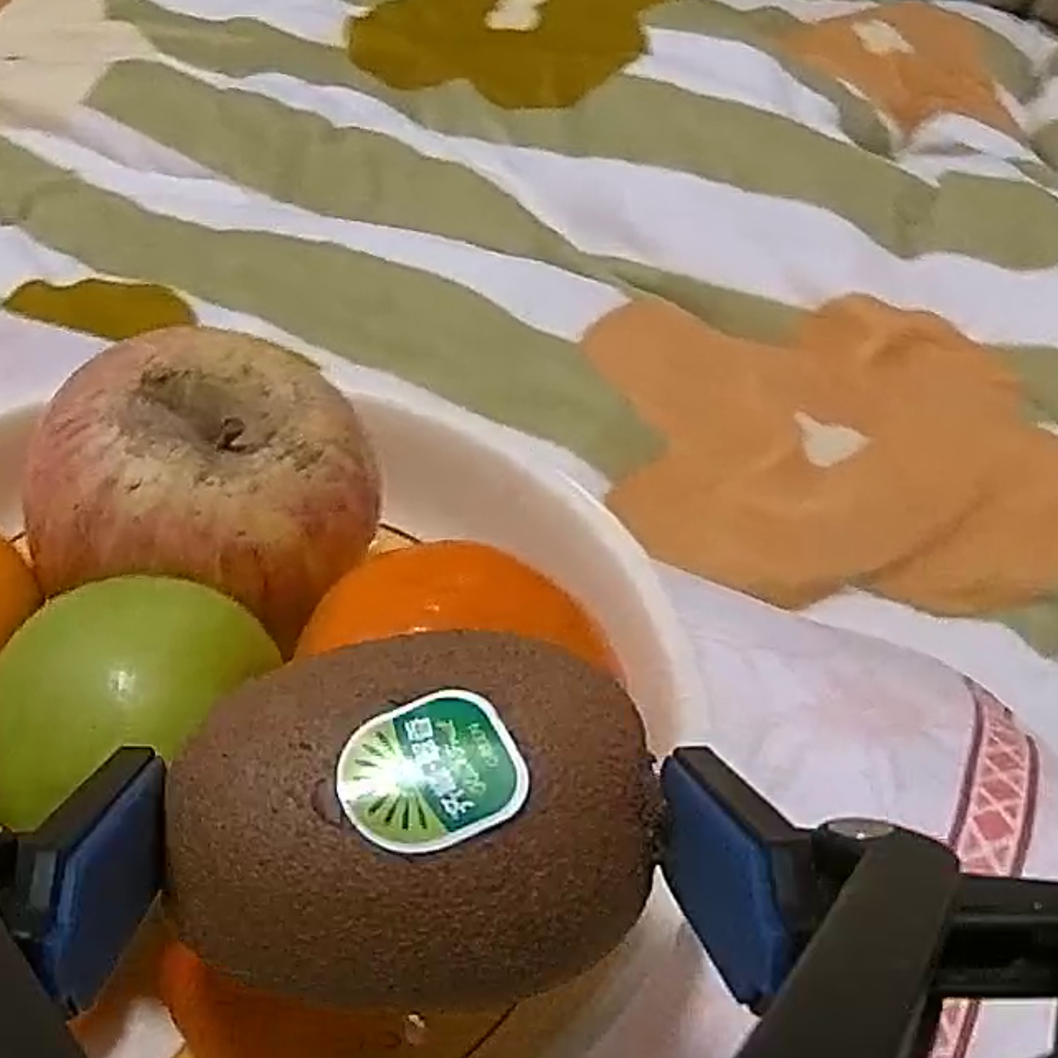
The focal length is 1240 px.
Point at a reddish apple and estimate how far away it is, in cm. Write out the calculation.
Location: (207, 458)
Endpoints: (31, 439), (377, 518)
Span in pixels = sqrt((377 - 31)^2 + (518 - 439)^2) = 355 px
Real span ≈ 6.7 cm
Depth = focal length * real span / span in pixels = 1240 * 6.7 / 355 = 23.4 cm
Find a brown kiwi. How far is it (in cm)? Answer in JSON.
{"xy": [345, 860], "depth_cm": 12.1}
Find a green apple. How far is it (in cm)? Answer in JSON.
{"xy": [134, 659], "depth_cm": 17.9}
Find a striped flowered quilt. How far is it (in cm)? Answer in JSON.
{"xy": [1024, 354], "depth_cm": 61.3}
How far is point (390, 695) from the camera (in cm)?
13.0
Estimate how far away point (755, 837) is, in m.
0.10
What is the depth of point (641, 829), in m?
0.13
